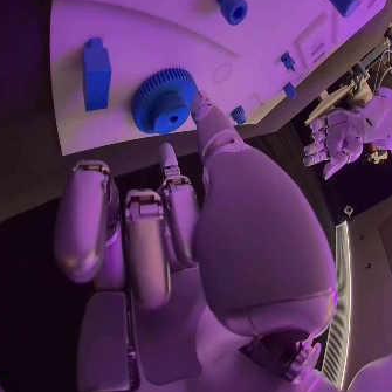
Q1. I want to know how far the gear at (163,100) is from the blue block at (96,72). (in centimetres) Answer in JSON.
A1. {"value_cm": 6.5}

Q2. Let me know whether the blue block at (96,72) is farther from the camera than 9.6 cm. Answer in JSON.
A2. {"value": false}

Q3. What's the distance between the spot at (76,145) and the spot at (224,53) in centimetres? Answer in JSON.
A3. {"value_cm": 15.1}

